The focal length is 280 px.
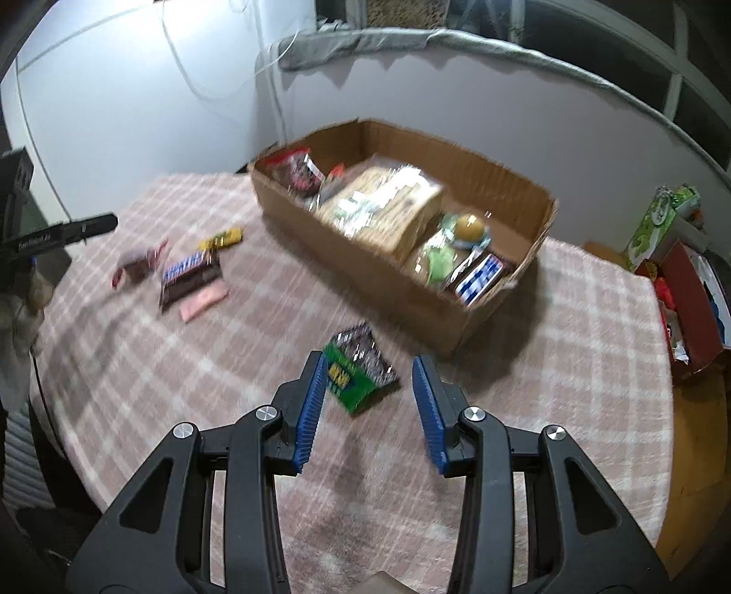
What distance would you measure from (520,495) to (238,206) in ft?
1.263

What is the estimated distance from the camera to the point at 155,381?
0.169 m

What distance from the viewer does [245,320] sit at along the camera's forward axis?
8.18 inches

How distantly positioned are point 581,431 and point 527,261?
128 millimetres

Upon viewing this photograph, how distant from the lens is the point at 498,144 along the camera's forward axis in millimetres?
545

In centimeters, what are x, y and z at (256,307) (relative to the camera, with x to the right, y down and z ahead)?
(-8.8, 1.5, 21.5)

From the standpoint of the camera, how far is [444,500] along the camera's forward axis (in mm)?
121

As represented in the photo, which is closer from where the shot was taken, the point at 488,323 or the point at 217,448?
the point at 217,448

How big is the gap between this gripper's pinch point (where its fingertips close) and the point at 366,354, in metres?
0.048

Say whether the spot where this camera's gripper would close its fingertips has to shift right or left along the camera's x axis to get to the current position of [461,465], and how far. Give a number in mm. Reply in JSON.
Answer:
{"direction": "right", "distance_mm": 24}

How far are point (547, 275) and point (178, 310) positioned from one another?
339mm

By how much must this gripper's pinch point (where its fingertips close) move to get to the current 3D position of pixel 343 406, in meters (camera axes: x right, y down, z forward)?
(-0.016, 0.037, 0.035)

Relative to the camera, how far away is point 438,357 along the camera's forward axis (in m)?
0.182

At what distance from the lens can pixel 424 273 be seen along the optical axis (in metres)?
0.217

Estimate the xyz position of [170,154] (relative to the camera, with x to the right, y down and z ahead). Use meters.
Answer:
(-0.417, -0.285, 0.440)

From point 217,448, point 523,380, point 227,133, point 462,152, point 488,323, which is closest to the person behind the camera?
point 217,448

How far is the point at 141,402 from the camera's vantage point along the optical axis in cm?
15.6

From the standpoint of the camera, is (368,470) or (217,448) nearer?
(217,448)

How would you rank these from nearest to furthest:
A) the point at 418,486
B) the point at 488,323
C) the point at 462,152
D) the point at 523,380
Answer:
the point at 418,486, the point at 523,380, the point at 488,323, the point at 462,152

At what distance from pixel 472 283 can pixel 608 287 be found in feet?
0.572

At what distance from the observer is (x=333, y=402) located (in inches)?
6.54

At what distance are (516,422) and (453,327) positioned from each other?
0.081 m

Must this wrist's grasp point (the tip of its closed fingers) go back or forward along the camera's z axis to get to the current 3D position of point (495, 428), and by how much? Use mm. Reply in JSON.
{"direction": "back", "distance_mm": 63}

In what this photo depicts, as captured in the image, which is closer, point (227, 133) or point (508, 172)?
point (508, 172)

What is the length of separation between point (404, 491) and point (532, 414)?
0.096 m

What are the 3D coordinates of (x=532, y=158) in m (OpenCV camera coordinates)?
(0.389, -0.307, 0.530)

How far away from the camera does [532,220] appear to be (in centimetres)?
22.7
